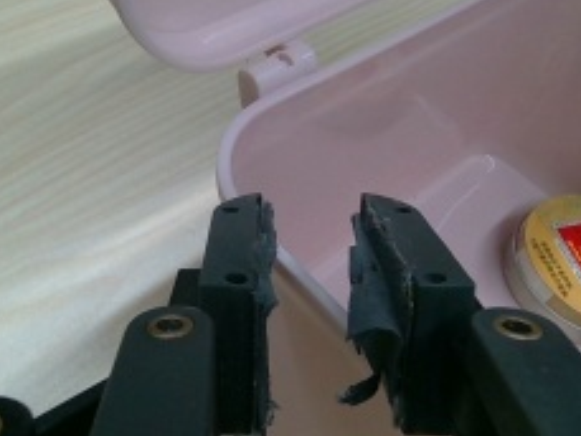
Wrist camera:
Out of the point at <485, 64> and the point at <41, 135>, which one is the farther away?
point at <41, 135>
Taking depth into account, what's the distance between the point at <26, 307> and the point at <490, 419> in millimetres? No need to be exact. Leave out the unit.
203
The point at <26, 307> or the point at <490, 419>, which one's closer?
point at <490, 419>
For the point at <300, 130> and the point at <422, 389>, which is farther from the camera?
point at <300, 130>
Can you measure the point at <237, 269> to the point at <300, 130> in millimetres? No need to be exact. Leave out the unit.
80
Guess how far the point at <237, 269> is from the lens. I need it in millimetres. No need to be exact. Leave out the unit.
80
